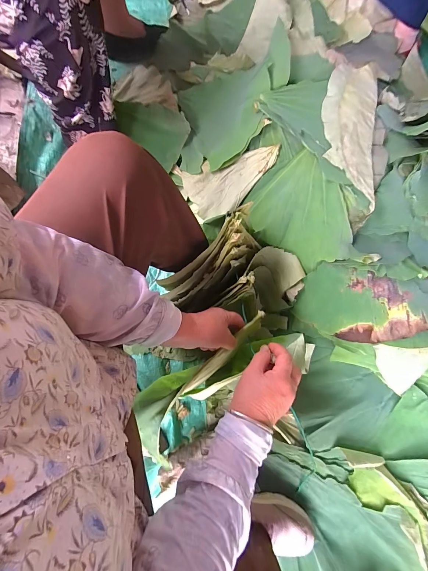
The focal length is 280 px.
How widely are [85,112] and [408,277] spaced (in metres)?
0.78

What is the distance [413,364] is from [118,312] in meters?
0.56

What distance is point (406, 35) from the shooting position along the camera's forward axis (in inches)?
32.07

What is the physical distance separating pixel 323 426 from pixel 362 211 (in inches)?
17.85

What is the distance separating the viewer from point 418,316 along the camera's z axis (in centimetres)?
55.6

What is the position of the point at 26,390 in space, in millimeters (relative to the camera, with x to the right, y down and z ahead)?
(-118, 66, 176)

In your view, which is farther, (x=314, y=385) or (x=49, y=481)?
(x=314, y=385)

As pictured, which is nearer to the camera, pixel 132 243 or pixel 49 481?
pixel 49 481

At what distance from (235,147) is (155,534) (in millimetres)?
703

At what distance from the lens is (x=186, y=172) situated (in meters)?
0.73

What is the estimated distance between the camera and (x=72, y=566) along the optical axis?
0.14m

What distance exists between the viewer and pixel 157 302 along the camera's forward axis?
342 mm

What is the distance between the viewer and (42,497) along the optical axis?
5.65 inches

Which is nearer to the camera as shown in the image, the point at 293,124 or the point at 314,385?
the point at 314,385

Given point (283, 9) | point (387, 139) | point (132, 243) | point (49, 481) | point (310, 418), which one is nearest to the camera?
point (49, 481)

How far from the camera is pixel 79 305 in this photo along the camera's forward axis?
0.28 metres

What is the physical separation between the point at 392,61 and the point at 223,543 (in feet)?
3.97

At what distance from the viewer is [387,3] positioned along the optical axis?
0.80 meters

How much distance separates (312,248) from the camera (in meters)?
0.61

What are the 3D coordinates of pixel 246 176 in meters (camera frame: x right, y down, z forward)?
(0.077, -0.263, 0.671)

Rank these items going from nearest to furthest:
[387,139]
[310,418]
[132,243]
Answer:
[132,243], [310,418], [387,139]

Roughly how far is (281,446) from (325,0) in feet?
4.04

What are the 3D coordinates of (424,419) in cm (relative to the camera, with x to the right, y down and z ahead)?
(40.6, 25.7, 53.6)
